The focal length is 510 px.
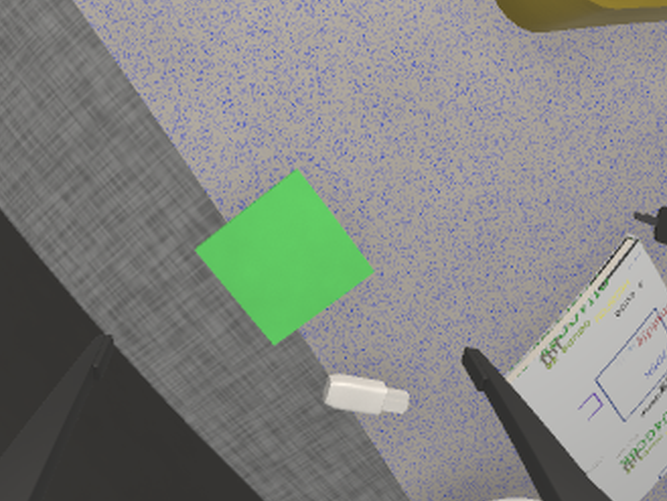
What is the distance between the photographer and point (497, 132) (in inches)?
10.40

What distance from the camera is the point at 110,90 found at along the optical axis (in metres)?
0.231

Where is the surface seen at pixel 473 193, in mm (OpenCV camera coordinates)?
(77, -31, 269)

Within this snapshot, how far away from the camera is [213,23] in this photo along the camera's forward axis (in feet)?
0.761

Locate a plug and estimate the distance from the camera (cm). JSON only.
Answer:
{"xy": [363, 396], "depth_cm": 27.0}

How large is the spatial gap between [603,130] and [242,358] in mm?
251

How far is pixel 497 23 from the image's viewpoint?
25.2cm

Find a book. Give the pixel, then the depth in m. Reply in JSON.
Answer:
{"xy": [619, 378], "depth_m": 0.299}

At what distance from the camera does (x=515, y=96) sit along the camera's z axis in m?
0.261

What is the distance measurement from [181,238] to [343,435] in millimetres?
149

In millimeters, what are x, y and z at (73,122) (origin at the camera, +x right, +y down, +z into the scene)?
(-131, -68, 231)

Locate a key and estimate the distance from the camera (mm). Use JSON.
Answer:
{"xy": [663, 224], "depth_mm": 289}

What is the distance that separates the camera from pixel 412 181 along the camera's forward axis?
0.263m

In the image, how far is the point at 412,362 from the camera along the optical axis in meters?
0.285

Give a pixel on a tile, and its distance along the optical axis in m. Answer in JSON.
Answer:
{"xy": [284, 258], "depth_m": 0.253}

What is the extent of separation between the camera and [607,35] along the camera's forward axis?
262 millimetres
